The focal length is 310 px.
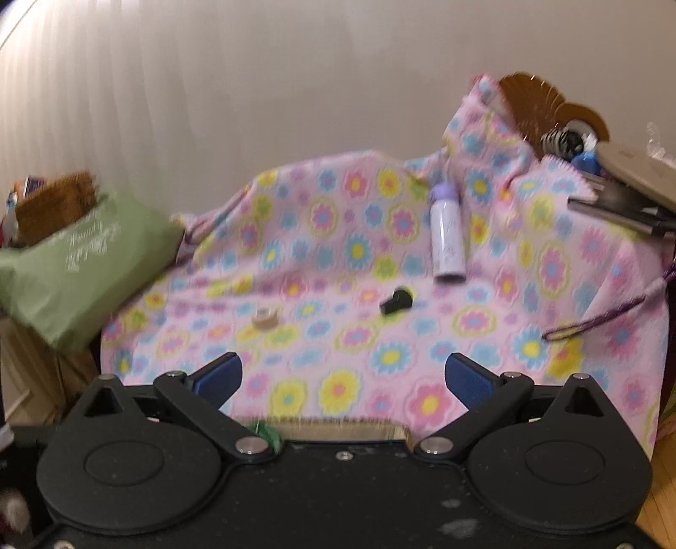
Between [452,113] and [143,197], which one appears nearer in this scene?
[452,113]

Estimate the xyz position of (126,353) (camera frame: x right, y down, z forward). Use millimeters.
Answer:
(-443, 154, 513)

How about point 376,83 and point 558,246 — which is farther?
point 376,83

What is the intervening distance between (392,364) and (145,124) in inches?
33.88

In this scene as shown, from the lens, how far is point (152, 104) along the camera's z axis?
0.642 m

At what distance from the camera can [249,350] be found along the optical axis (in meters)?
0.484

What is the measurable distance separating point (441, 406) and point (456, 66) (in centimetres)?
67.1

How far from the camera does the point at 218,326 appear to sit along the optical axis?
0.576 metres

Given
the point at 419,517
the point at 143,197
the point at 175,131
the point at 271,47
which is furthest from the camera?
the point at 143,197

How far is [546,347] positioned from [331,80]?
25.79 inches

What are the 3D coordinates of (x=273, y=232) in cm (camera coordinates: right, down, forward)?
(-16.0, -9.9, 67.9)

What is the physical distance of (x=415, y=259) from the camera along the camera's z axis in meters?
0.616

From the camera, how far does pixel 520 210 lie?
437 millimetres

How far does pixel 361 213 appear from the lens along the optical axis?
63.4 cm

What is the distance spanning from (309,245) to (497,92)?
524 millimetres

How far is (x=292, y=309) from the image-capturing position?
60.0cm

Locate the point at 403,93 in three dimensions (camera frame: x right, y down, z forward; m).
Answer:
(0.126, -0.401, 0.598)

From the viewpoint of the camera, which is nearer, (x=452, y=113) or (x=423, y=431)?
(x=423, y=431)

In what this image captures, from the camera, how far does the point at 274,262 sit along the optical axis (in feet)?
2.178

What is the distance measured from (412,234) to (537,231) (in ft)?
0.912

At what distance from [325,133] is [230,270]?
1.249 feet

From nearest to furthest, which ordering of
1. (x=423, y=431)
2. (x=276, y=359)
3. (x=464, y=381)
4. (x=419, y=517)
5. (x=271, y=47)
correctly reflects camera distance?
(x=419, y=517) → (x=464, y=381) → (x=423, y=431) → (x=276, y=359) → (x=271, y=47)

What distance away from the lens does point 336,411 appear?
1.136 feet
